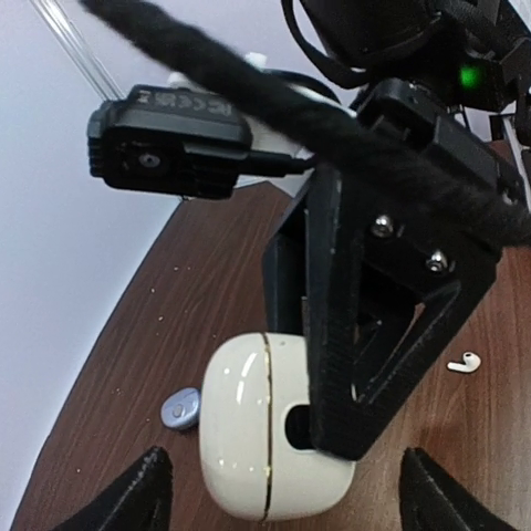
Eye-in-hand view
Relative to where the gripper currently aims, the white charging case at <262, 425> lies 0.6 centimeters left and 1.7 centimeters up.
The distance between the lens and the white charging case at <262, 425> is 8.8 centimeters.
